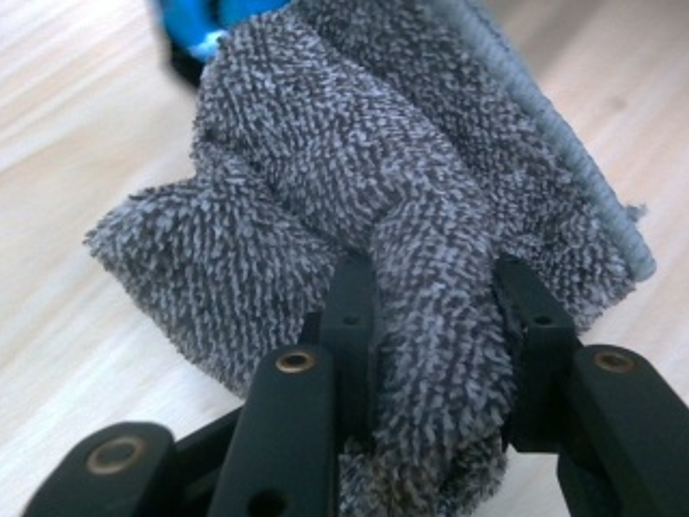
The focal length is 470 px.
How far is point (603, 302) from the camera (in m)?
0.098
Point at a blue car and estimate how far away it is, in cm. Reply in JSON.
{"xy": [194, 24], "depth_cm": 10.4}
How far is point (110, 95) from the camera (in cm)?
13.4
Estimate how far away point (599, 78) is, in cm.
15.2
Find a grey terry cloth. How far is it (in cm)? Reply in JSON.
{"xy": [401, 194], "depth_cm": 8.9}
